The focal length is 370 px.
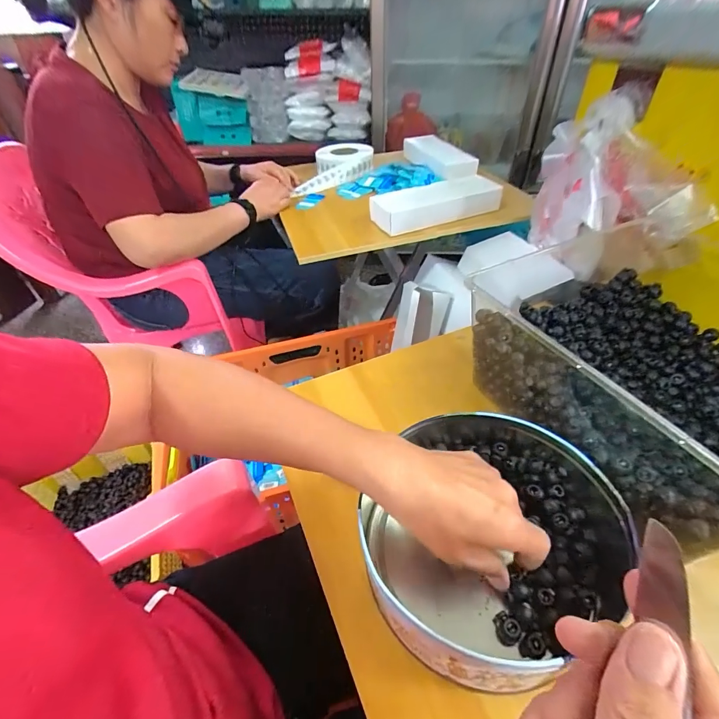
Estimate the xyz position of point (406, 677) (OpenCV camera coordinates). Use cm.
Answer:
(3.4, 22.8, 26.7)

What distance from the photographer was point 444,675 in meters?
0.260

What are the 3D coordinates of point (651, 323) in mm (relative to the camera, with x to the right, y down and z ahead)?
(361, -44, 456)

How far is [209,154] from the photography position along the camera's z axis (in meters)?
1.562

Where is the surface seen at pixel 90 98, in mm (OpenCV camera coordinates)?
(-520, -504, 731)

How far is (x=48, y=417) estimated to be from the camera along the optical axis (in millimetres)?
229

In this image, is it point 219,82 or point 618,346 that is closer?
point 618,346

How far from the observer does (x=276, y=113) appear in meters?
1.490

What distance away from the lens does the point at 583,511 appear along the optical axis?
318 mm

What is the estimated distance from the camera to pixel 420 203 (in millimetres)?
783

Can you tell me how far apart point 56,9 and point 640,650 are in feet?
4.262

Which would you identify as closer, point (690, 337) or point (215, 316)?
point (690, 337)

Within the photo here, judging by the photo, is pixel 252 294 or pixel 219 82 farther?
pixel 219 82

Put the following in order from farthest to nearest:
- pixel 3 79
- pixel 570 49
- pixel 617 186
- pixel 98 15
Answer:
pixel 3 79, pixel 570 49, pixel 98 15, pixel 617 186

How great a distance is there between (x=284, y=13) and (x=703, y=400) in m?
1.841

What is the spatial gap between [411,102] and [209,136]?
0.857 meters

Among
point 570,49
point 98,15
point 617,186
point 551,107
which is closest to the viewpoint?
point 617,186

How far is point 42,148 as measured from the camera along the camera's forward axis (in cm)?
73.8

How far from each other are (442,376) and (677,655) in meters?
0.367

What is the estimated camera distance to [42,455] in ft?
0.738

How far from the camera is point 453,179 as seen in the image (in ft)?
2.677

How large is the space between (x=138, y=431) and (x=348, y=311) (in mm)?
991

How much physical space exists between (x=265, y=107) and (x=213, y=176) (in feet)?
2.109
